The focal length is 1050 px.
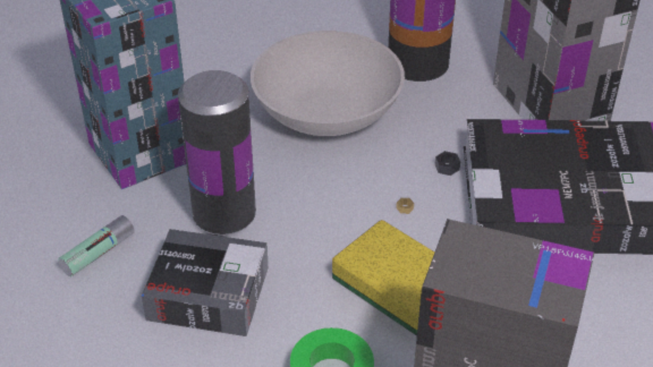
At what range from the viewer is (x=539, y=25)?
90.1 cm

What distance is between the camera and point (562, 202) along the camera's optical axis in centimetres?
84.5

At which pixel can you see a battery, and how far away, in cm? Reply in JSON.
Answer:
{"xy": [95, 246], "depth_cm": 83.1}

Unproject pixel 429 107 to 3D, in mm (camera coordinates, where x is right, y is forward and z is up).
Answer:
(95, 986, 71)

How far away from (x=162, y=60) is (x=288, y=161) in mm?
152

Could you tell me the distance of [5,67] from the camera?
1033 mm

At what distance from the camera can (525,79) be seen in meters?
0.947

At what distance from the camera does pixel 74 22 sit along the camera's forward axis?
0.828 m

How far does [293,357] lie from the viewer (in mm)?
746

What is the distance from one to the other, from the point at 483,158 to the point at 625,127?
0.426 feet

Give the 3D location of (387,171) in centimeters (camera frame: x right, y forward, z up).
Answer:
(5.3, 92.0, 1.0)

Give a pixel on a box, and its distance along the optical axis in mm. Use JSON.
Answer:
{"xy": [205, 282], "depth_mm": 784}

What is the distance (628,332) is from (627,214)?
98 millimetres

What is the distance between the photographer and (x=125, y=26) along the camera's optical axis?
805mm

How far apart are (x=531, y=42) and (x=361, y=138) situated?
16.9 centimetres

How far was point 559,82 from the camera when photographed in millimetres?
899
